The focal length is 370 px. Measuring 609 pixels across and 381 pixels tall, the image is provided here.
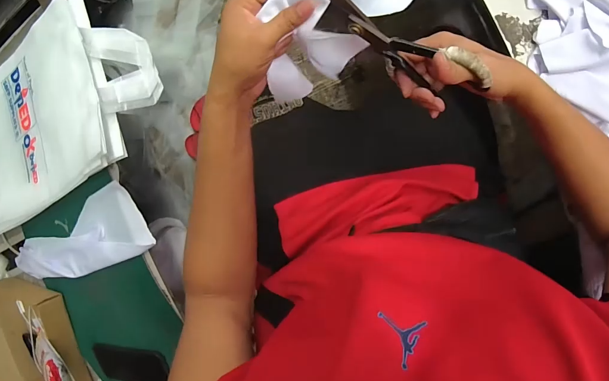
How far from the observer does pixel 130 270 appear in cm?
52.7

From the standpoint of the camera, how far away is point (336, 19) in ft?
1.031

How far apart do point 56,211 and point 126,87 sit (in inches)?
10.43

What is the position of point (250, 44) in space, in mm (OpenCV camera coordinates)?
(-48, -128, 306)

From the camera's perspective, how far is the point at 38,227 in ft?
1.885

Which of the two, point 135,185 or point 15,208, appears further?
point 135,185

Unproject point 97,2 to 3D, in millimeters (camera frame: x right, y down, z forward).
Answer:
(-770, -658, 1065)

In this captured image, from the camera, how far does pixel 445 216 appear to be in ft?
1.471

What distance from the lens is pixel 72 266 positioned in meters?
0.548

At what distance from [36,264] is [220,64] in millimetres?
578

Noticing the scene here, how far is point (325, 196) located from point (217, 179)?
189 mm

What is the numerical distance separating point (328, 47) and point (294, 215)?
0.806ft

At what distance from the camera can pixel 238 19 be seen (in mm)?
307

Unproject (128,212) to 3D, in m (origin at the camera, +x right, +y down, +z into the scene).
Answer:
(-0.267, 0.041, 0.519)

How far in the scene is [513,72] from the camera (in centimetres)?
29.9

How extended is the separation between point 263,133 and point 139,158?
88.4 cm

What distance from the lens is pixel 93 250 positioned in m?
0.532

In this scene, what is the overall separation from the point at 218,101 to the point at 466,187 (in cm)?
33.4

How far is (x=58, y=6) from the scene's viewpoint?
0.435m
